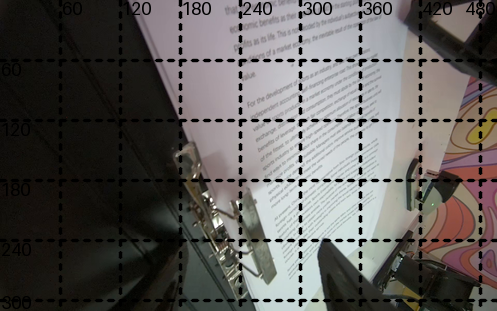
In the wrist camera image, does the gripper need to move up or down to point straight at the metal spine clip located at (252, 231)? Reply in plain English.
Going by the hand-eye camera, the hand must shift toward the metal spine clip located at (252, 231) up.
